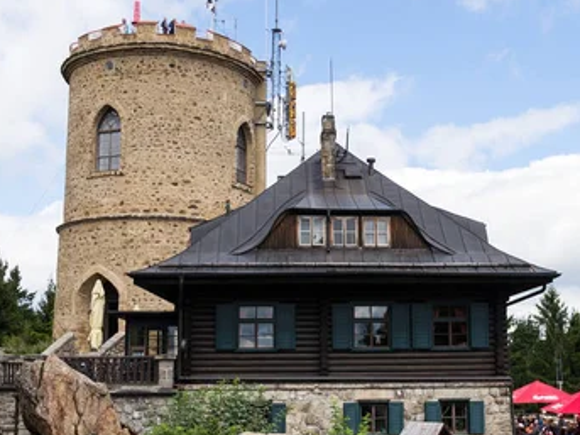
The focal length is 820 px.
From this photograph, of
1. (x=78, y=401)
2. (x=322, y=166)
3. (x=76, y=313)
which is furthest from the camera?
(x=76, y=313)

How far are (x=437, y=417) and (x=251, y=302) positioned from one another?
5.62 meters

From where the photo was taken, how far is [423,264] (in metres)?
21.0

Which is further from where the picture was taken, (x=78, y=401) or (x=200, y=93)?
(x=200, y=93)

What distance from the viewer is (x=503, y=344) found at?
21.2 metres

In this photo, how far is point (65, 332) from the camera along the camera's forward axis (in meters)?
29.3

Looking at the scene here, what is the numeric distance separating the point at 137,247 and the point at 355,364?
10969mm

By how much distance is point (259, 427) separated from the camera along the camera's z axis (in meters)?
18.7

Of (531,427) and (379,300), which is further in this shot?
(531,427)

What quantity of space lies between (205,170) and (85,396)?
15108 mm

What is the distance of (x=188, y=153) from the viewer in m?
30.0

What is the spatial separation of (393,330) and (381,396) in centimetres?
172

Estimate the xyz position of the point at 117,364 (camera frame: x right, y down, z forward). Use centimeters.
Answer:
(-438, 375, 2113)

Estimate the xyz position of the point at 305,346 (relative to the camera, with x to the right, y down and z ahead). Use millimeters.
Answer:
(396, 3340, 21277)

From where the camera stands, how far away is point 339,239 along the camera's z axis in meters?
22.1

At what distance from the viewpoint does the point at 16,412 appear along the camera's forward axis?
849 inches

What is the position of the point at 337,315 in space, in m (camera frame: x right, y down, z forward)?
(1.23, 2.55, 21.30)

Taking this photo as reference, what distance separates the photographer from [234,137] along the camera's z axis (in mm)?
31130

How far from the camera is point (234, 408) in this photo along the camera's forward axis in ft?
61.9

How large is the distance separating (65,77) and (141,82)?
4172mm

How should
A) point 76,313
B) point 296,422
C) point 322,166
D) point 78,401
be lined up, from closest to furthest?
point 78,401
point 296,422
point 322,166
point 76,313

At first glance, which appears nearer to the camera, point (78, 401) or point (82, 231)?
point (78, 401)

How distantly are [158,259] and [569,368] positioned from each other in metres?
32.6
